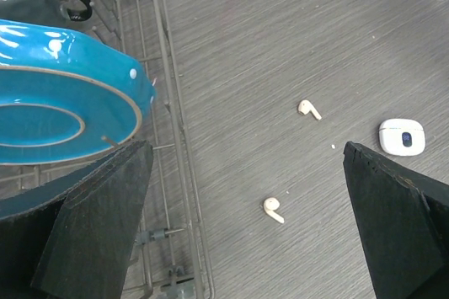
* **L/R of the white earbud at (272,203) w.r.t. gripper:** right
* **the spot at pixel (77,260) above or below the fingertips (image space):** below
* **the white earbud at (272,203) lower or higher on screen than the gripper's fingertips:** lower
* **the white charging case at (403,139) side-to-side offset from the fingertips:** 180 mm right
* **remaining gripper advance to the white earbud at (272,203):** 73 mm
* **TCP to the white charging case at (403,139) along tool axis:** 138 mm
